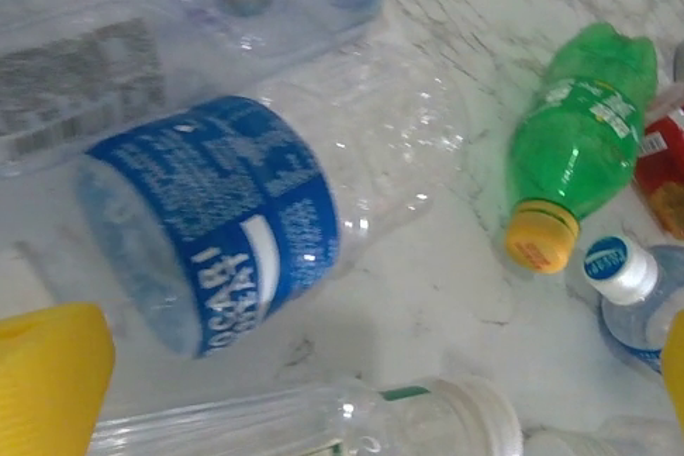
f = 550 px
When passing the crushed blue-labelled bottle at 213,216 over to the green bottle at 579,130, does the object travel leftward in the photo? no
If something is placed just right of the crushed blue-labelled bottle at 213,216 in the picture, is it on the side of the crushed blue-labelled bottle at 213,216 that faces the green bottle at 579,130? yes
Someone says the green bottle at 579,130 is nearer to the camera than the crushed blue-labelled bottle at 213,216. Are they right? no
